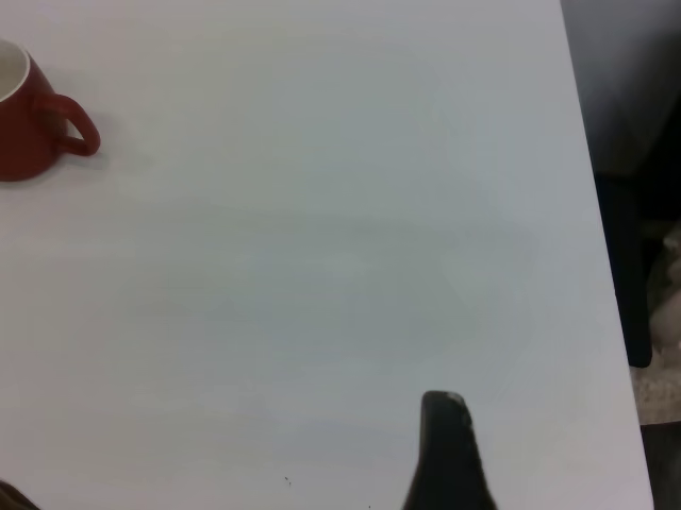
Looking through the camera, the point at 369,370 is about 0.484 metres away.
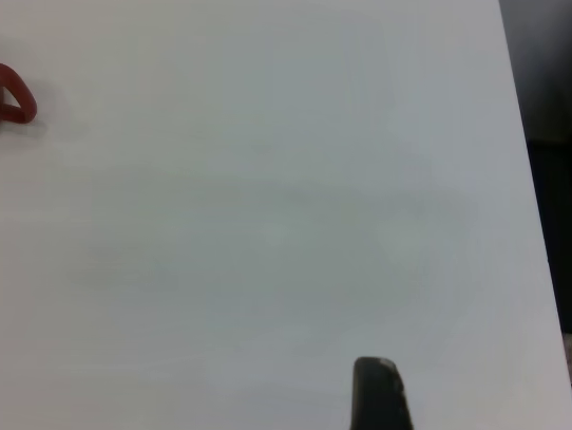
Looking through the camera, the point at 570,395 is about 0.479 metres away.
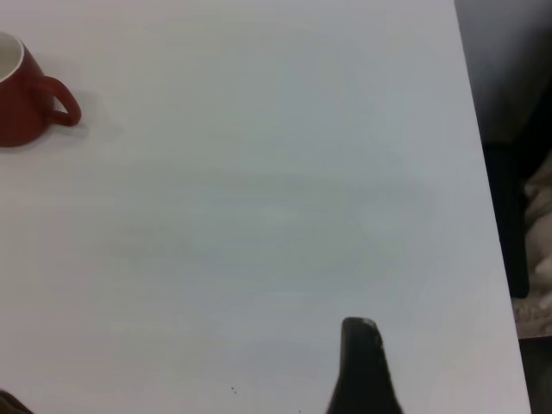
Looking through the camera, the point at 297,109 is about 0.589 metres away.
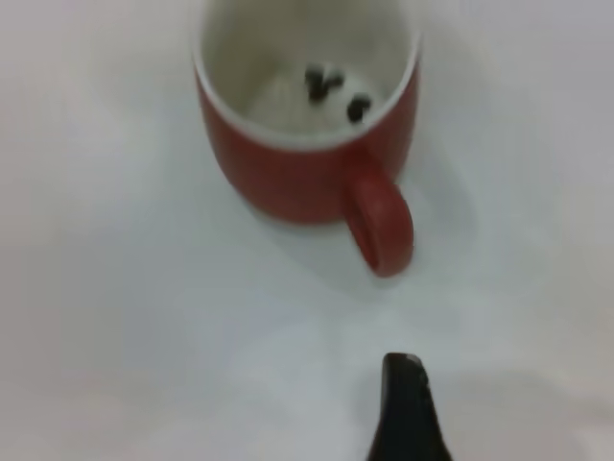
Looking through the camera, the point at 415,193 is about 0.287 metres away.
